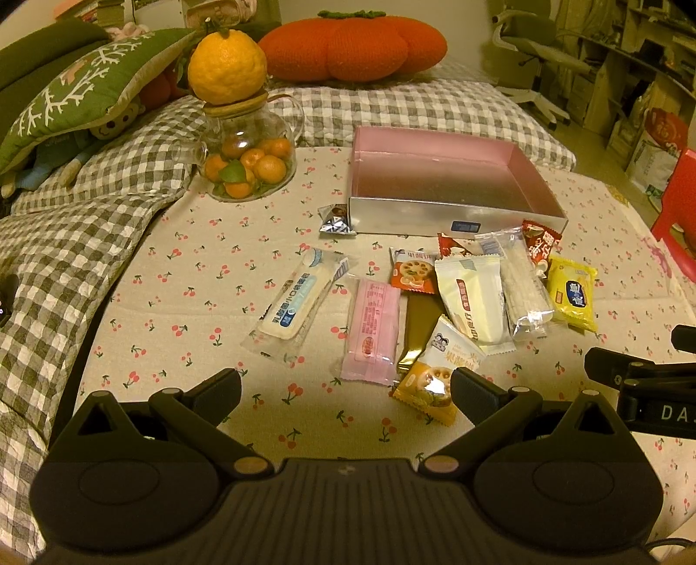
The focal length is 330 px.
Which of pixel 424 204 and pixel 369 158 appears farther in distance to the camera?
pixel 369 158

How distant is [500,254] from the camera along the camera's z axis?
269 millimetres

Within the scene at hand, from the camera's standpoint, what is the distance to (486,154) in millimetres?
433

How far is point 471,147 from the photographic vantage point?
0.431m

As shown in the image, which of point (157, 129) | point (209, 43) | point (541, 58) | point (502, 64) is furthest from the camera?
point (502, 64)

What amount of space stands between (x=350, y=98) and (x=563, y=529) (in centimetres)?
54.4

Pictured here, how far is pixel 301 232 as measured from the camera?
13.70 inches

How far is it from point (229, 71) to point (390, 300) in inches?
11.41

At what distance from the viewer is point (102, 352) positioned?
0.241 meters

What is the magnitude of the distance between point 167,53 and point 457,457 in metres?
0.707

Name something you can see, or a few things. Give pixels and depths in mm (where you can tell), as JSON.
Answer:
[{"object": "pink packet", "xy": [372, 333], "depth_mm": 238}, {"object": "empty pink-lined silver box", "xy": [440, 215], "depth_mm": 312}, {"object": "yellow packet", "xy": [572, 296], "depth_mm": 255}, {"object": "white packet", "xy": [472, 300], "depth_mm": 251}, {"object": "clear blue-print pack", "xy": [296, 302]}, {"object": "orange-white packet", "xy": [435, 378], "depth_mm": 217}]

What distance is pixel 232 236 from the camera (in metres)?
0.348

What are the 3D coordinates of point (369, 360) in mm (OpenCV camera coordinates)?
(17, 47, 226)

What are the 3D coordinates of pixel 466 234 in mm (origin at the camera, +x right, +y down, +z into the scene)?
(131, -65, 327)

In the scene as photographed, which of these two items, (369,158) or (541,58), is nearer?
(369,158)

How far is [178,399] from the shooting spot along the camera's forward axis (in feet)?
0.293

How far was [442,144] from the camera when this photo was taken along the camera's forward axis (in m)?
0.436

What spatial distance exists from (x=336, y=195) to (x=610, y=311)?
1.172 feet
